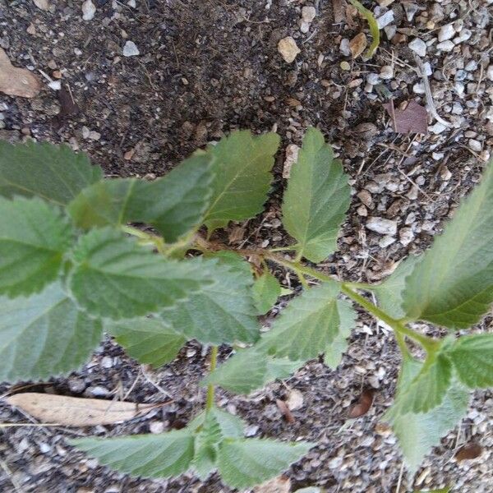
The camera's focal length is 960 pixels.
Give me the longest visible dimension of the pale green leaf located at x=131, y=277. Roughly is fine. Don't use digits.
Forty-three millimetres
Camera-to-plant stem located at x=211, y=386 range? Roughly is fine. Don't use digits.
Three hundred eighty millimetres
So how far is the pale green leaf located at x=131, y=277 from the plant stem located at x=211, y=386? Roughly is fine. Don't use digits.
One hundred three millimetres
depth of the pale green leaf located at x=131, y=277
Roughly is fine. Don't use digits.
Two hundred ninety millimetres
